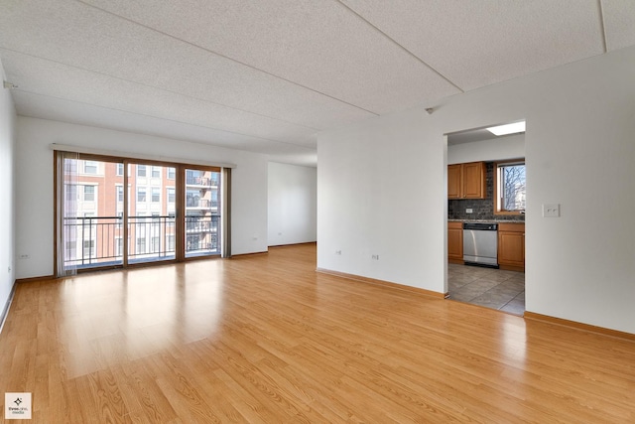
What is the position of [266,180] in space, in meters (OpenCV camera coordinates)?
(-1.40, -0.87, 7.81)

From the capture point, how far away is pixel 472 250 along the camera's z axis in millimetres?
5922

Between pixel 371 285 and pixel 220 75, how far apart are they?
352cm

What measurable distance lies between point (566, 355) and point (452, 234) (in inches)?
165

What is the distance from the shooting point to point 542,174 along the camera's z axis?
3.02 m

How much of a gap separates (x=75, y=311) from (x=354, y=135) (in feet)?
14.7

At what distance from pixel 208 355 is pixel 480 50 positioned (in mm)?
3520

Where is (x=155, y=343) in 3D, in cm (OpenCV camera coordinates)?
(-140, 113, 247)

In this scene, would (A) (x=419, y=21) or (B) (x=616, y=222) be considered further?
(B) (x=616, y=222)

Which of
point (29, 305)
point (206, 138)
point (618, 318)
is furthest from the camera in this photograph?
point (206, 138)

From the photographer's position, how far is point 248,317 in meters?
3.07

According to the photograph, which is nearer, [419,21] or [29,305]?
[419,21]

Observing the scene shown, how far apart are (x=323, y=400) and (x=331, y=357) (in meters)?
0.51

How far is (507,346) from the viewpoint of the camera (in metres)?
2.41

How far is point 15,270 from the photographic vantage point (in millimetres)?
4402

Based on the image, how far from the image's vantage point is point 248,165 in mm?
7426

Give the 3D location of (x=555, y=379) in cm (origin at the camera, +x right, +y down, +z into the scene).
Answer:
(160, 113, 192)

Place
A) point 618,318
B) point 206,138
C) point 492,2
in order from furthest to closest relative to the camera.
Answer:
point 206,138 → point 618,318 → point 492,2

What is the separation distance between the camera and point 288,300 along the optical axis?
12.1 feet

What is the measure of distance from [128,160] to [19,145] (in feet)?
4.83

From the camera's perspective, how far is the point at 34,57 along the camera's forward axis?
273 centimetres

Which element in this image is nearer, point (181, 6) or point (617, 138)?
point (181, 6)

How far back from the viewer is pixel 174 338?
2.56m
